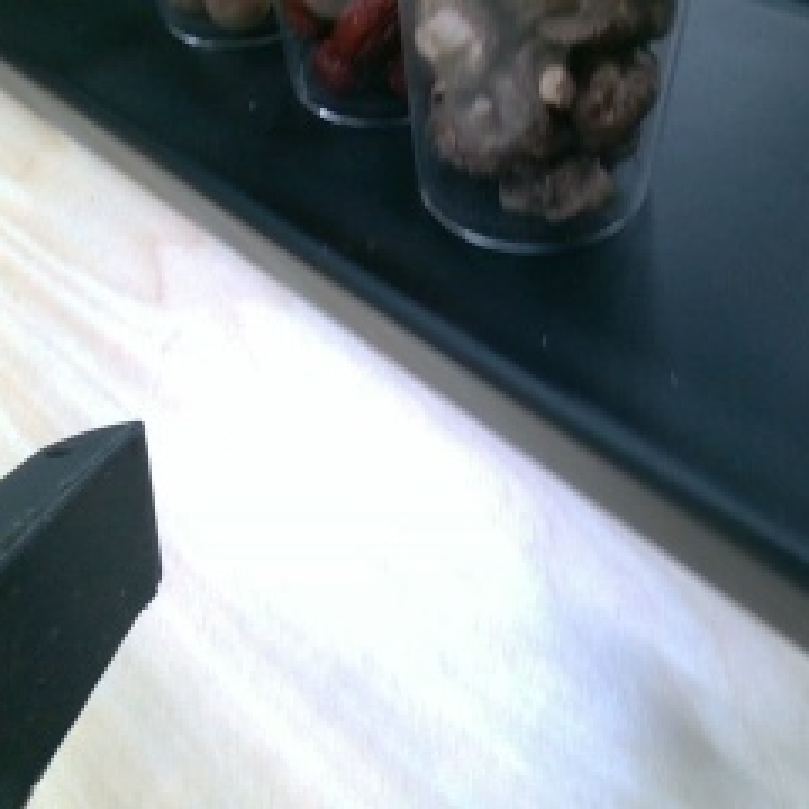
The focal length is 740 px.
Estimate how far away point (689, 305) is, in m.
0.175
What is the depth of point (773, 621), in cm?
14.1
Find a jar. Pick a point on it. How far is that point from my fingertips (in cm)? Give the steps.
Where the fingertips would meet: pixel (481, 446), depth: about 11.2 cm
Jar: pixel (541, 75), depth: about 15.2 cm
Ahead = object depth - fingertip depth = 15.2 - 11.2 = 4.0 cm
Right of the fingertips: about 1.6 cm
Down from the fingertips: about -7.5 cm
Distance = sqrt(ahead^2 + right^2 + down^2) = sqrt(4.0^2 + 1.6^2 + (-7.5)^2) = 8.6 cm
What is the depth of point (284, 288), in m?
0.200
